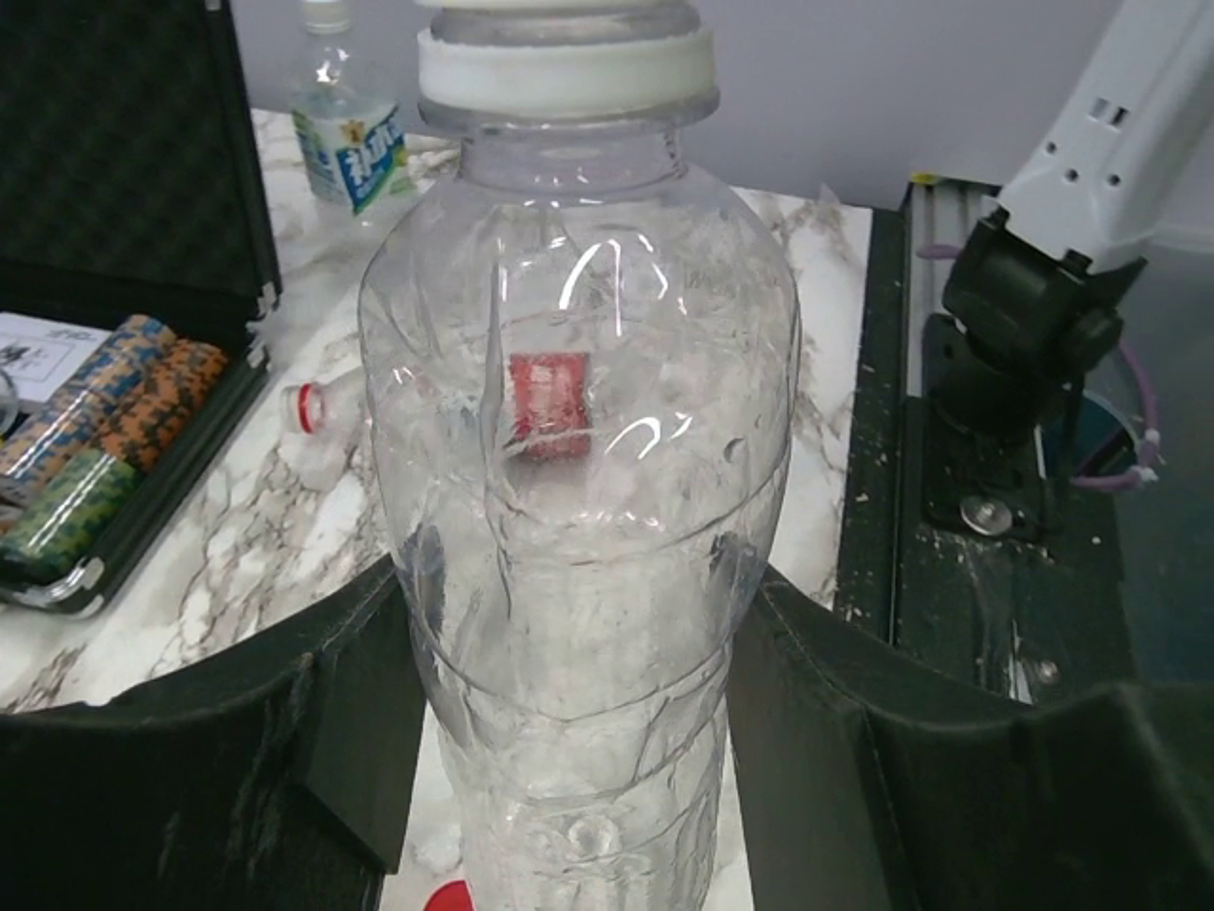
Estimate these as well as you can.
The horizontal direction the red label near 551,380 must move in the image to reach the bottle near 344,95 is left.
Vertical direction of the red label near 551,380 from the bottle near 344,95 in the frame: down
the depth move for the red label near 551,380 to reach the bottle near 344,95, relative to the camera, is farther
